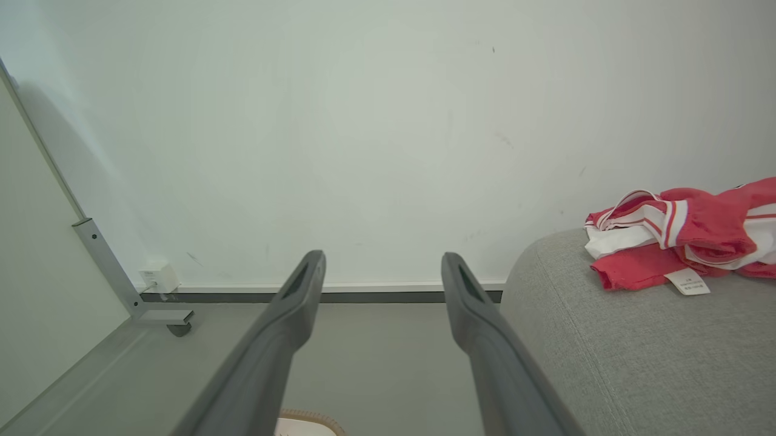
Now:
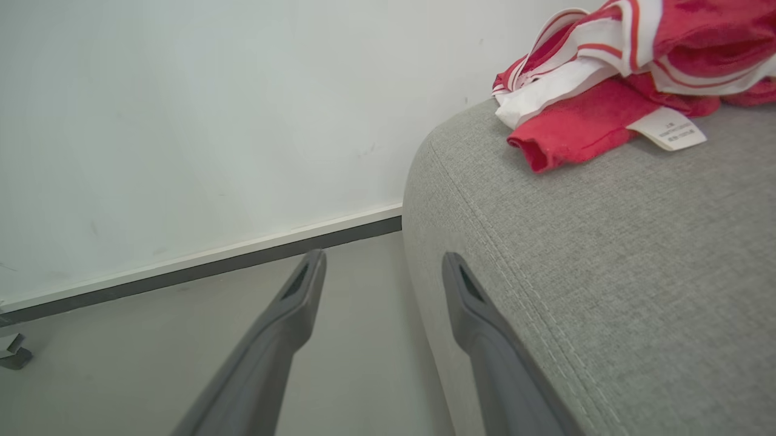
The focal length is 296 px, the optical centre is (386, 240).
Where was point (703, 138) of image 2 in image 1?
[708, 291]
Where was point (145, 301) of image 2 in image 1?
hidden
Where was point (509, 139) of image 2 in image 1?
[591, 266]
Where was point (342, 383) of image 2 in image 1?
[425, 413]
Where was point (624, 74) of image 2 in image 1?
[662, 248]
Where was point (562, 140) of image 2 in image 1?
[623, 275]
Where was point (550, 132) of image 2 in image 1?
[617, 269]
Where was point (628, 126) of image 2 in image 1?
[665, 274]
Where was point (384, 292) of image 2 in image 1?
hidden
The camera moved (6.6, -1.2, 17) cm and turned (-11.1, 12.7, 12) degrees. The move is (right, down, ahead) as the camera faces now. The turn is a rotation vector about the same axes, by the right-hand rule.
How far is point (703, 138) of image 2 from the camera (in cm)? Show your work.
Same point in image 1: (708, 291)
Lens distortion: too large to triangulate
Estimated depth ≈ 14.4 cm
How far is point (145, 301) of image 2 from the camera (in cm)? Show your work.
Same point in image 1: hidden, so can't triangulate
Estimated depth ≈ 64.9 cm
